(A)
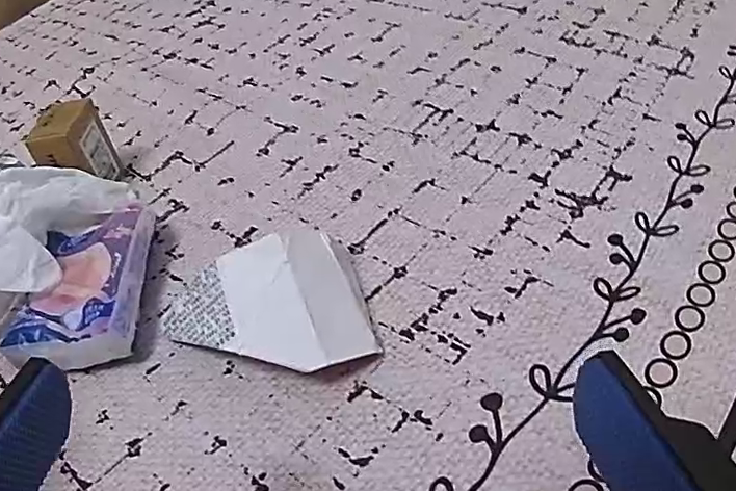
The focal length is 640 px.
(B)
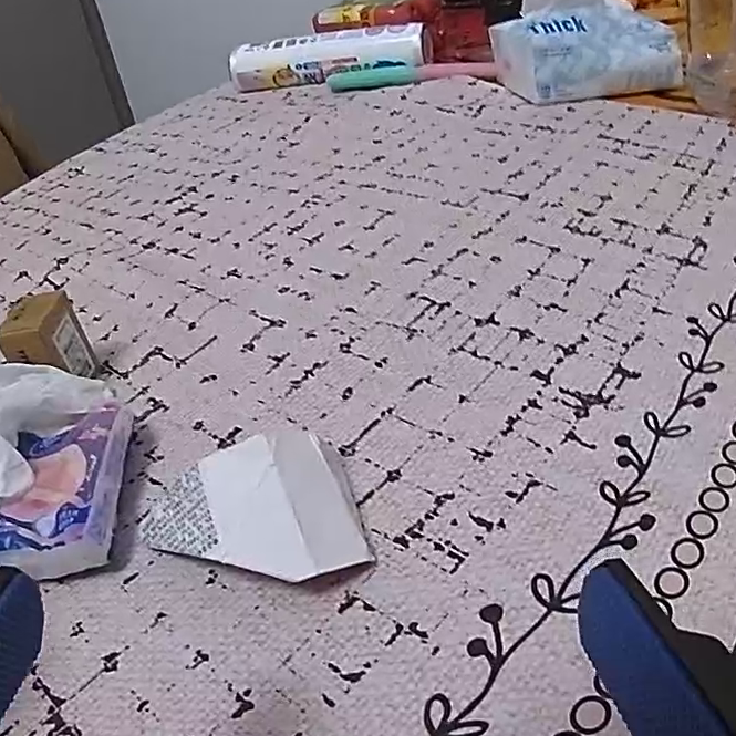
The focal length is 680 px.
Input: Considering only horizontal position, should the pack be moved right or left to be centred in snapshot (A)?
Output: Right.
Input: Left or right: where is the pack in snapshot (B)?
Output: Left.
